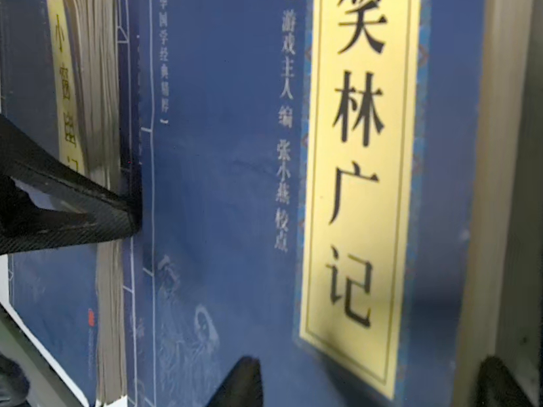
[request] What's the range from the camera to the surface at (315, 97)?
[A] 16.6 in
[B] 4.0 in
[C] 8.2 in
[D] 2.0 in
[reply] B
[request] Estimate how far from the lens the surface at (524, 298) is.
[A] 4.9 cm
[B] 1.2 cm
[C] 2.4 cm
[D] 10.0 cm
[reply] D
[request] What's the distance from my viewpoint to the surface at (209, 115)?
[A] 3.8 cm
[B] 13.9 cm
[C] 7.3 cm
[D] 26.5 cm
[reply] B
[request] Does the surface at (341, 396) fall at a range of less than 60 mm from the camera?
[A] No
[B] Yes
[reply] A
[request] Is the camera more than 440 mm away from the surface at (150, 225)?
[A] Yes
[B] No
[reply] B
